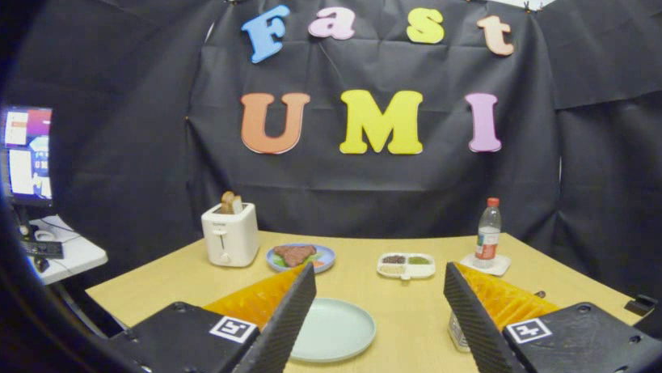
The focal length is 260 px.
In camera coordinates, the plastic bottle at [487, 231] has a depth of 58.7 centimeters.
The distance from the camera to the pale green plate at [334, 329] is 41.3 centimeters.
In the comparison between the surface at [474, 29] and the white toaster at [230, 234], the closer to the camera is the white toaster at [230, 234].
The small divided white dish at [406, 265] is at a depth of 67.4 centimeters.
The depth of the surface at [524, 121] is 89.6 centimeters.
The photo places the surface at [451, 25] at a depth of 93.0 centimeters.
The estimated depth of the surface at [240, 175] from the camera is 113.5 centimeters.
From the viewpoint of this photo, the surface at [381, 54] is 101.0 centimeters away.
